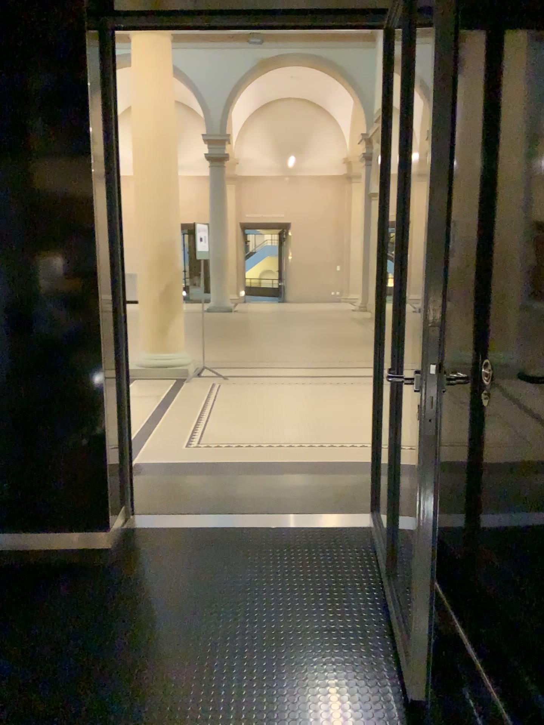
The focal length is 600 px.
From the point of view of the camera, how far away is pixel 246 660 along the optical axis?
87.0 inches

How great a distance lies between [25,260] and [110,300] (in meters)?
0.49

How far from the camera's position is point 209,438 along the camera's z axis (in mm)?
4605

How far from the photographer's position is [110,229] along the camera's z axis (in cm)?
308

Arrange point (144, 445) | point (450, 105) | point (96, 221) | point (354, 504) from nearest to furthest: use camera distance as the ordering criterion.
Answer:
point (450, 105) → point (96, 221) → point (354, 504) → point (144, 445)

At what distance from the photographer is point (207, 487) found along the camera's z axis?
12.3 feet

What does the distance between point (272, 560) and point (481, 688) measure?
1.10 meters

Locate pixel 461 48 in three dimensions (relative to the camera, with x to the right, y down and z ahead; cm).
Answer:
(65, -104, 205)

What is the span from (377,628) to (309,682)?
1.30 ft

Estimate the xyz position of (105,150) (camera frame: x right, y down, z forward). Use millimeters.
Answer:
(-819, -1009, 2975)

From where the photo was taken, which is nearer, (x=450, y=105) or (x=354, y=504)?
(x=450, y=105)

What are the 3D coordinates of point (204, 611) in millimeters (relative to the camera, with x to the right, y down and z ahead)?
(-275, 1058, 2480)

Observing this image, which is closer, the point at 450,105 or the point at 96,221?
the point at 450,105

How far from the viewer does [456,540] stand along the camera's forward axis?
2695mm

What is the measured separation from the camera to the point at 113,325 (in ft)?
10.4

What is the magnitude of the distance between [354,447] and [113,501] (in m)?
1.97

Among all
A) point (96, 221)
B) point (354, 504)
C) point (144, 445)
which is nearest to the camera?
point (96, 221)

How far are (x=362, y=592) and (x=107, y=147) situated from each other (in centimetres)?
241

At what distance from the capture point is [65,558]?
2.88m

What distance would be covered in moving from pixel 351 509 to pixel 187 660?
4.67ft

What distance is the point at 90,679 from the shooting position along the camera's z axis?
211 centimetres

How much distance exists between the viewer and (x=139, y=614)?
2465 millimetres

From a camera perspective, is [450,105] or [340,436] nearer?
[450,105]
